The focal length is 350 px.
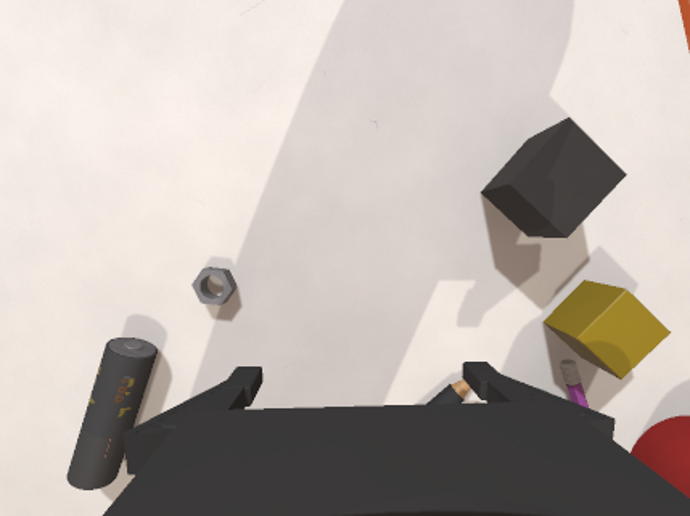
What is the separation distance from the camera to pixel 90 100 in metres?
0.168

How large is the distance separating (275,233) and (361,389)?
88 millimetres

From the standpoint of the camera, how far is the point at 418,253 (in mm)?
169

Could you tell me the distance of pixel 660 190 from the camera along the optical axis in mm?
163

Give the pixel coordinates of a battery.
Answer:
[111, 412]

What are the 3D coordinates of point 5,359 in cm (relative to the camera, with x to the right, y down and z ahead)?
(-16.8, 5.2, 17.8)

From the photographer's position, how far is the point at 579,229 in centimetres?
16.6

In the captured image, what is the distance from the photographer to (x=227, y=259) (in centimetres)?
17.1

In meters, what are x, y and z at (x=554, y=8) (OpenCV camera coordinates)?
(0.091, -0.105, 0.160)

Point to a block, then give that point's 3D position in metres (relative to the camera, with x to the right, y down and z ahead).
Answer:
(554, 182), at (0.079, -0.027, 0.134)

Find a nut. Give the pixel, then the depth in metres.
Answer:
(208, 293), 0.169 metres

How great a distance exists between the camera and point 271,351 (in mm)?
174

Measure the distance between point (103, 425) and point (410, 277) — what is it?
0.156m

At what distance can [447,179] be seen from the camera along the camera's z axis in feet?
0.544

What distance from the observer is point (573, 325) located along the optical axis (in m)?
0.149

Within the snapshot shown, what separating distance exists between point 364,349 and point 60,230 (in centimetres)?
15.4
